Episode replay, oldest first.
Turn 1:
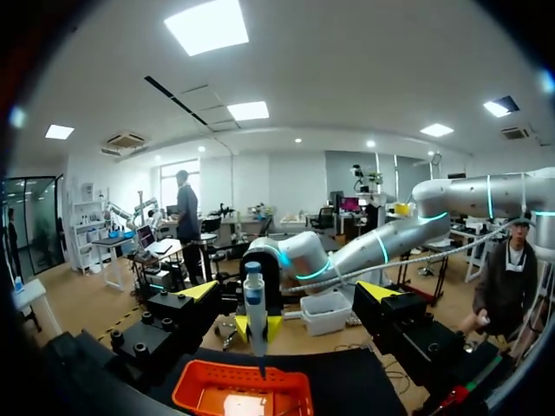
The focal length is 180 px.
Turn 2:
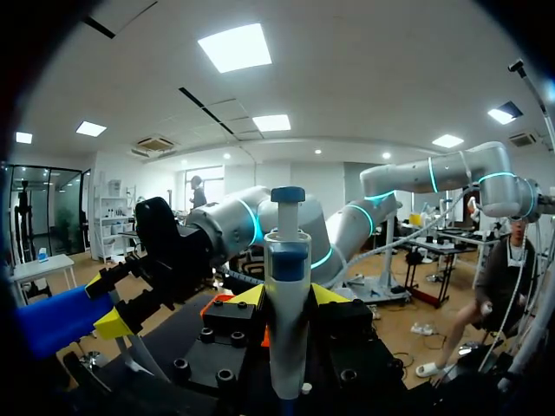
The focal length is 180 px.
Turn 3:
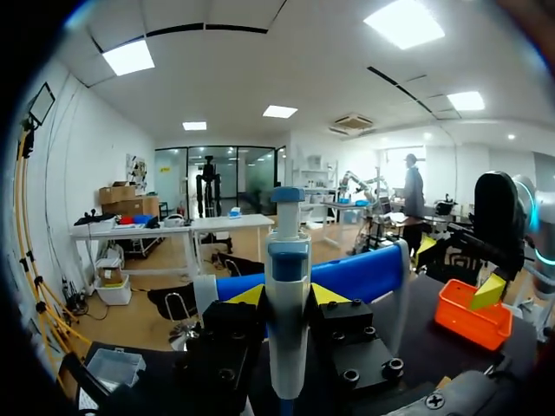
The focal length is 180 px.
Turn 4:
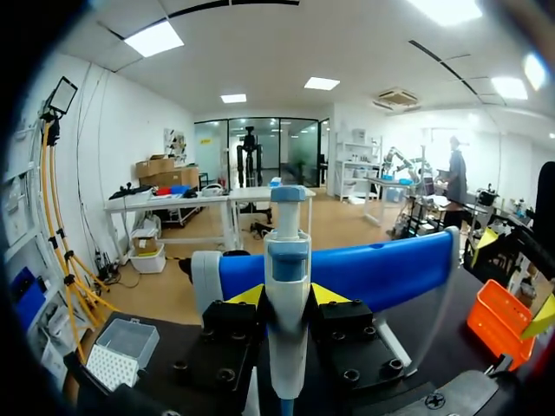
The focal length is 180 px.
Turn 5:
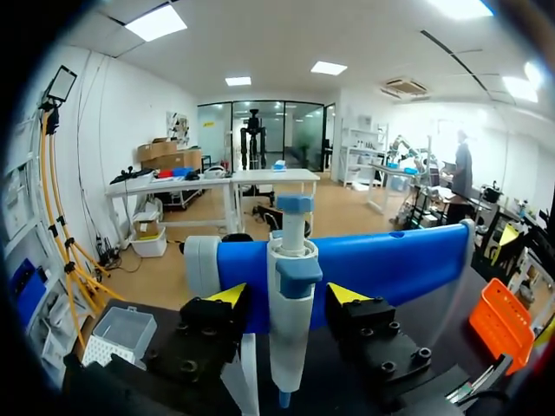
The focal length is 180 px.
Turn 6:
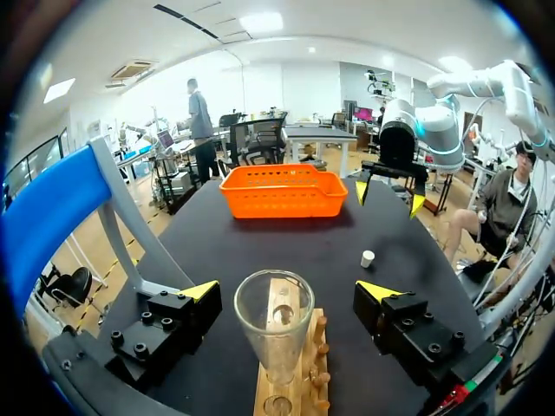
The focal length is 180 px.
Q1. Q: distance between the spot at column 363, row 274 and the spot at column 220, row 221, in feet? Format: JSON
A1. {"result_ft": 1.1}

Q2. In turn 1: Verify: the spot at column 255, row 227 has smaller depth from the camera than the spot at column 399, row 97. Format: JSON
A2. {"result": false}

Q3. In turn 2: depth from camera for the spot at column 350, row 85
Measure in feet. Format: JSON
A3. {"result_ft": 5.7}

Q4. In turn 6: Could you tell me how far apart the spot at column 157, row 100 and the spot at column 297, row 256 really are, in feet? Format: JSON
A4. {"result_ft": 20.6}

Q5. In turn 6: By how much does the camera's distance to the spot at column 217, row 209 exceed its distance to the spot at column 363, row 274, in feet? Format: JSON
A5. {"result_ft": 0.7}

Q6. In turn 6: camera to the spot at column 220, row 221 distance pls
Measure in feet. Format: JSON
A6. {"result_ft": 1.4}

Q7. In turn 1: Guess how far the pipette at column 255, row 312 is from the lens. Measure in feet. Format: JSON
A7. {"result_ft": 0.6}

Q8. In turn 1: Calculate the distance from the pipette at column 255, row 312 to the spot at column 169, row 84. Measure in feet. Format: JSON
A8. {"result_ft": 7.8}

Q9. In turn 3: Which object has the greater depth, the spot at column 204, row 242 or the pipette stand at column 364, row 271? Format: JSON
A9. {"result": "spot at column 204, row 242"}

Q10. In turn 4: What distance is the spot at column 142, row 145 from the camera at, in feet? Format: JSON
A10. {"result_ft": 7.5}

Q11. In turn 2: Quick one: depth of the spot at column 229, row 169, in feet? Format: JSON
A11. {"result_ft": 17.2}

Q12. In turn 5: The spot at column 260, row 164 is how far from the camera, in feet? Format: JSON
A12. {"result_ft": 9.7}

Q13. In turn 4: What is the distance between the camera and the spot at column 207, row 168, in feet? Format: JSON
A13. {"result_ft": 17.2}

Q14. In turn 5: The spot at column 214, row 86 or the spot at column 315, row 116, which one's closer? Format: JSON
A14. {"result": "spot at column 214, row 86"}

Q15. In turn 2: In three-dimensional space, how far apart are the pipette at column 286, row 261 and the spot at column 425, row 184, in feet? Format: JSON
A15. {"result_ft": 1.6}

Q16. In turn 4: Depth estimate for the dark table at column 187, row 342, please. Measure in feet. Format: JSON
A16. {"result_ft": 0.9}

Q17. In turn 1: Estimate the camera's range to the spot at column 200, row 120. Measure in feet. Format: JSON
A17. {"result_ft": 8.4}

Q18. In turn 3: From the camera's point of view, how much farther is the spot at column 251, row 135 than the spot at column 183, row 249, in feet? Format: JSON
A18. {"result_ft": 7.9}

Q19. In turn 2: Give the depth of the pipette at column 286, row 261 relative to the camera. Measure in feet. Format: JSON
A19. {"result_ft": 0.3}

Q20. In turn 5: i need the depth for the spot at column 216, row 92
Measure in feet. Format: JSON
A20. {"result_ft": 13.8}

